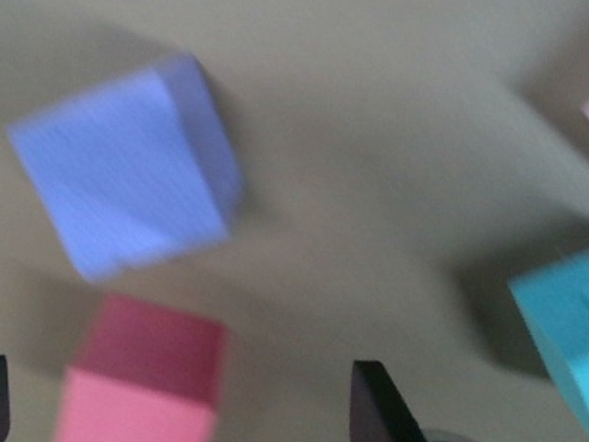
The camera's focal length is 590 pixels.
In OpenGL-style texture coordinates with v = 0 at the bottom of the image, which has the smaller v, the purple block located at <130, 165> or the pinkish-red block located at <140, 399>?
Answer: The pinkish-red block.
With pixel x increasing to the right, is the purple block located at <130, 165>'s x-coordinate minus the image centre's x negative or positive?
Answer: Negative.
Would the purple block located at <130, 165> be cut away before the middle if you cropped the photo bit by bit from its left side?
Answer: Yes.
